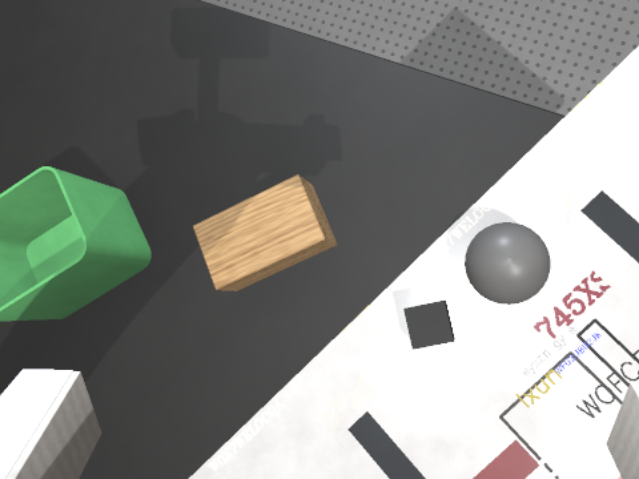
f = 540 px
the ball at x=507, y=262 or the bin at x=44, y=244 nearer to camera
Reply in plain English.
Answer:
Closer: the ball
Is the block at x=429, y=325 more remote from the camera than point x=137, y=417?
Answer:
No
How far into the scene is point x=506, y=451, counting from the camera? No need to be exact. Reply in plain English.
Answer:
Approximately 38cm.
Please tell me the depth of point x=309, y=77 as seen from the camera. No need to be exact. Reply in plain English.
Answer:
About 45cm.
